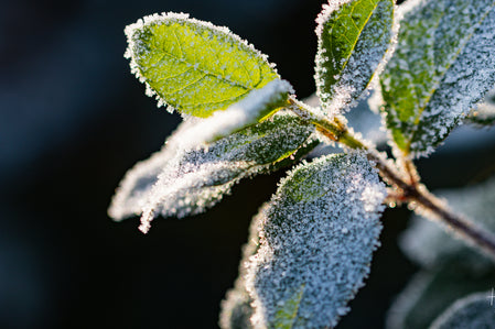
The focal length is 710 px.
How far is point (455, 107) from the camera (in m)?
0.100
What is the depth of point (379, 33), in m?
0.095
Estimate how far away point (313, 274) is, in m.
0.087
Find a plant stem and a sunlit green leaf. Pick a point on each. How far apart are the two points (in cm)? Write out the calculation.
Plant stem: pixel (432, 201), depth: about 11.3 cm
Sunlit green leaf: pixel (194, 63), depth: about 9.4 cm
Difference in the image plane: about 4.1 cm
Depth difference = 11.3 - 9.4 = 1.9 cm
Total distance = sqrt(difference in the image plane^2 + depth difference^2) = sqrt(4.1^2 + 1.9^2) = 4.5 cm
